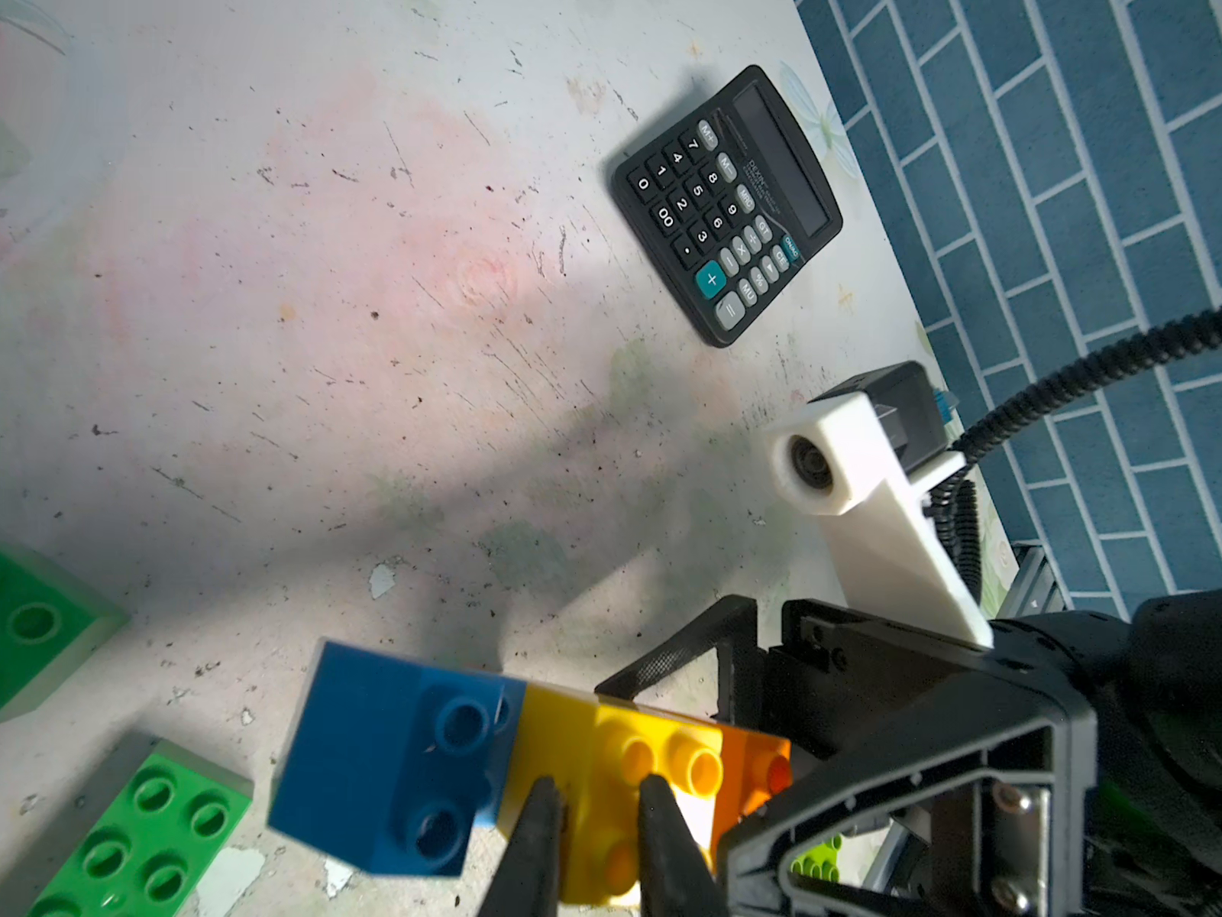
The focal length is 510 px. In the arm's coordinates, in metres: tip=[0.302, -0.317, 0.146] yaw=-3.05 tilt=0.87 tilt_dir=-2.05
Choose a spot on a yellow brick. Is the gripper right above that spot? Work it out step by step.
Yellow brick: at (599, 762)
Going straight down, the gripper lands at: (599, 783)
Offset right in the picture ≈ -0.003 m
Offset up in the picture ≈ 0.005 m
Picture right, in the arm's axes = (cos(yaw), sin(yaw)) = (cos(-3.05), sin(-3.05)) = (-0.996, -0.091)
Picture up, in the arm's axes = (-sin(yaw), cos(yaw)) = (0.091, -0.996)
Move = offset right × picture right + offset up × picture up = -0.003 × (-0.996, -0.091) + 0.005 × (0.091, -0.996) = (0.003, -0.005) m
Target = tip + move = (0.302, -0.317) + (0.003, -0.005) = (0.305, -0.322) m
Length of the move = √(0.003² + (-0.005)²) = 0.006 m
Lined up (within 0.02 m)? 0.006 < 0.02, so yes
